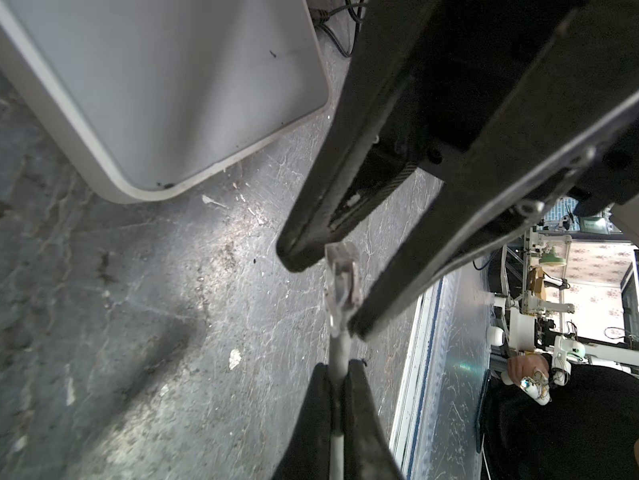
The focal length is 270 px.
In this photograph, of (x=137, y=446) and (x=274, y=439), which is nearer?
(x=137, y=446)

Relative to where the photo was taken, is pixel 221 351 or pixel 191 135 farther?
pixel 221 351

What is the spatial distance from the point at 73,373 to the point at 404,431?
0.28m

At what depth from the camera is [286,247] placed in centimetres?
7.5

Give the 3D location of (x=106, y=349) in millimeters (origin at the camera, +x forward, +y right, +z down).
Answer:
(89, -65, 31)

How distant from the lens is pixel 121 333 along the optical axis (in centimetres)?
9.2

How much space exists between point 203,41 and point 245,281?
85 millimetres

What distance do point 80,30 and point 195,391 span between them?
0.11 meters

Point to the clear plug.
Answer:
(342,282)

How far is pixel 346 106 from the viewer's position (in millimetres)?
66

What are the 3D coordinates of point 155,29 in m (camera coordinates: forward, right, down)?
(0.074, -0.044, -0.054)

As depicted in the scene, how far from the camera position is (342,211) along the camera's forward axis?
0.297 ft

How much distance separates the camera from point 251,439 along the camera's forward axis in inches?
5.17

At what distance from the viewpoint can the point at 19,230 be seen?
0.07m

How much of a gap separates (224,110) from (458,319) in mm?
441

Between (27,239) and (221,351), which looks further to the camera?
(221,351)

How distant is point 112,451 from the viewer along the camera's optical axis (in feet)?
0.30

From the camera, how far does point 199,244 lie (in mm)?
108
